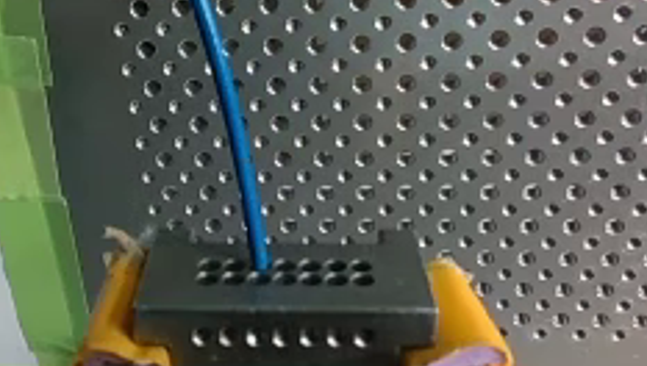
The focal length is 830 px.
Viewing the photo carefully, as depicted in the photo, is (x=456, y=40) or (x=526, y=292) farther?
(x=526, y=292)

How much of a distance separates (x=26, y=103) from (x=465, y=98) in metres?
0.21

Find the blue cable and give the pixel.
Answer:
(220,54)

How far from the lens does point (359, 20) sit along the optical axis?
36.1 cm

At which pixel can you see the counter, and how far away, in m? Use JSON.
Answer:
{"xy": [584, 81], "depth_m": 0.371}

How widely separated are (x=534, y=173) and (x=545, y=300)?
0.08 metres

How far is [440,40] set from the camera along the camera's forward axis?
0.36m

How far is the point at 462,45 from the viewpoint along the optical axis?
0.36 metres

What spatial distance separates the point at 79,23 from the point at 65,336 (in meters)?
0.19

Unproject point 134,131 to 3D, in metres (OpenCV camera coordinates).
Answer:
(-0.091, -0.025, 0.398)

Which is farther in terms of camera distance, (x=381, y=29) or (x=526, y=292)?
(x=526, y=292)

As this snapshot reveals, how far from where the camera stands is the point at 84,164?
410mm

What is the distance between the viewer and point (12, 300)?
0.46 m

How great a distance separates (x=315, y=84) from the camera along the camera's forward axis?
0.38m

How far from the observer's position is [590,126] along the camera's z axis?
0.38m

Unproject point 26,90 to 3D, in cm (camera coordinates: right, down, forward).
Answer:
(-14.1, -4.4, 39.0)

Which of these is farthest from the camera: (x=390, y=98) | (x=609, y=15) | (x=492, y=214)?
(x=492, y=214)

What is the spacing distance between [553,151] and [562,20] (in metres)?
0.06

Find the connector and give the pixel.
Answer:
(281, 289)

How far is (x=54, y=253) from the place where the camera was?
1.445ft
